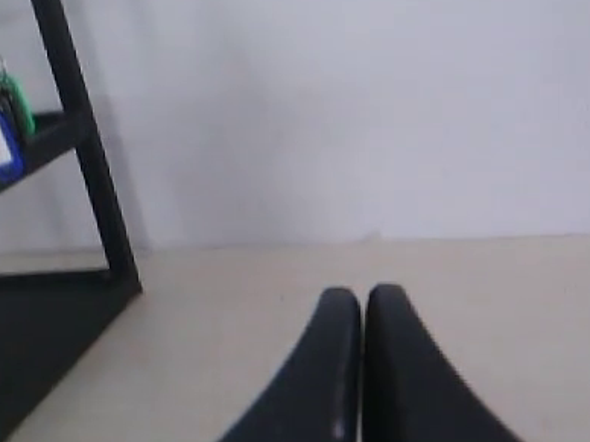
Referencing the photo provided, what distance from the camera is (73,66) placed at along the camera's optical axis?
2.166 feet

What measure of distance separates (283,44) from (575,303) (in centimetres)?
33.7

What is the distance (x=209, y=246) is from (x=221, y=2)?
258 millimetres

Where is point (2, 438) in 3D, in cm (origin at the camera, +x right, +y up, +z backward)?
(-20.4, -15.1, -57.6)

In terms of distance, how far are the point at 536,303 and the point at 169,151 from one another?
1.283 feet

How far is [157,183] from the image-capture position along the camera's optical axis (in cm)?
79.3

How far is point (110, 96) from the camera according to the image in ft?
2.52

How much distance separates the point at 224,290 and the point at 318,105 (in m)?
0.19

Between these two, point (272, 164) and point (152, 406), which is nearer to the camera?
point (152, 406)

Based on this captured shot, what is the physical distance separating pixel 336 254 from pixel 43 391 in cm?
27.6

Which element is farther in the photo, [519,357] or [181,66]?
[181,66]

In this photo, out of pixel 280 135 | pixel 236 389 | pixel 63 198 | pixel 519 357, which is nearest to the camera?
pixel 519 357

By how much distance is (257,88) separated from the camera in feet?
2.32

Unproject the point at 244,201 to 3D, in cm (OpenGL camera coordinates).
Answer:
(-5.1, 2.0, -76.5)

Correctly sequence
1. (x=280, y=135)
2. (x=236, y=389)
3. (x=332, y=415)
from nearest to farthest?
1. (x=332, y=415)
2. (x=236, y=389)
3. (x=280, y=135)

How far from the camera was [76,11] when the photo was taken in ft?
2.43

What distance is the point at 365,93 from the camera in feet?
2.20

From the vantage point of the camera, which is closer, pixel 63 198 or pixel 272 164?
pixel 272 164

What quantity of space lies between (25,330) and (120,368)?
0.405 feet

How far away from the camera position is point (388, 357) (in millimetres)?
94

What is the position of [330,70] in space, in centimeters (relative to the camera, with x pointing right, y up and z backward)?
(3.2, 13.7, -67.4)

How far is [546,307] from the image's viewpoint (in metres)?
0.57

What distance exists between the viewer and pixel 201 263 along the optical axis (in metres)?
0.78
